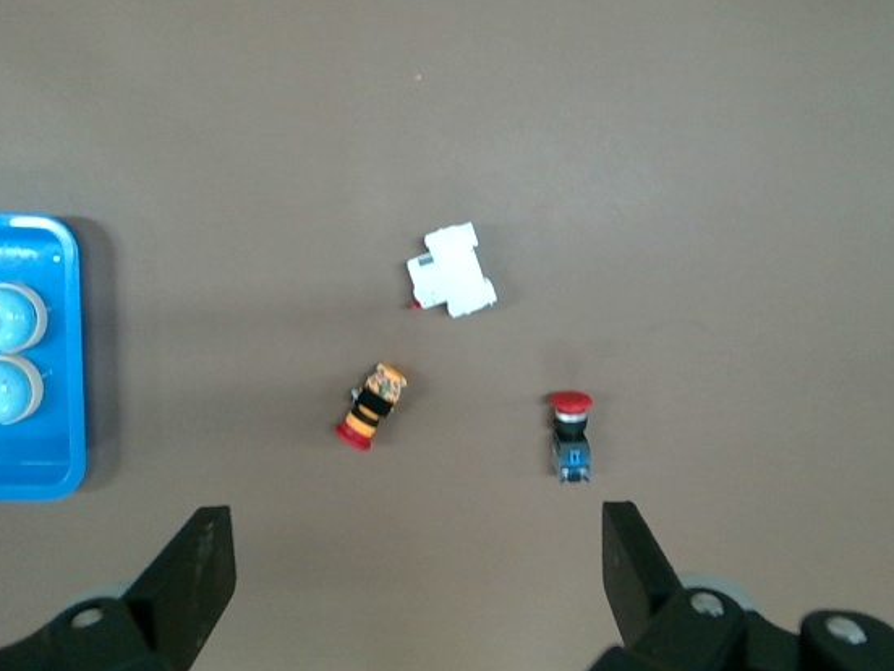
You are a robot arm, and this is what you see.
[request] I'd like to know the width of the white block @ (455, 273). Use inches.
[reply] About 2.5 in.
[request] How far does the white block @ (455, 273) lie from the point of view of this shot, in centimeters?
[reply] That's 55.8 cm.
